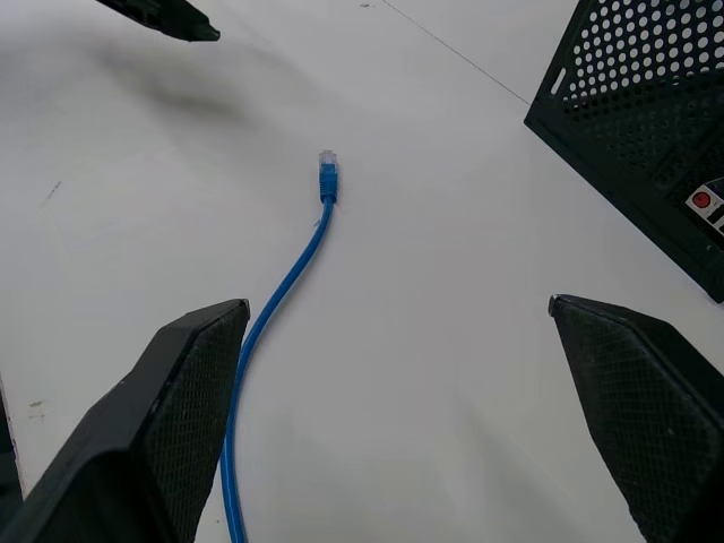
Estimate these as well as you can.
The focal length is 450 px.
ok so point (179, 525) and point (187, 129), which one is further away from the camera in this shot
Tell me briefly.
Given point (179, 525) and point (187, 129), the farther one from the lens is point (187, 129).

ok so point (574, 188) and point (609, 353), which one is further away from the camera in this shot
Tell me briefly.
Given point (574, 188) and point (609, 353), the farther one from the lens is point (574, 188).

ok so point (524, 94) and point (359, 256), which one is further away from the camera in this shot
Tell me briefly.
Given point (524, 94) and point (359, 256), the farther one from the lens is point (524, 94).

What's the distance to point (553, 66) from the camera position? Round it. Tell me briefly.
The depth of point (553, 66) is 30 cm.

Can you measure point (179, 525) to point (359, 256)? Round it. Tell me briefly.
Going straight from point (179, 525) to point (359, 256) covers 19 cm.

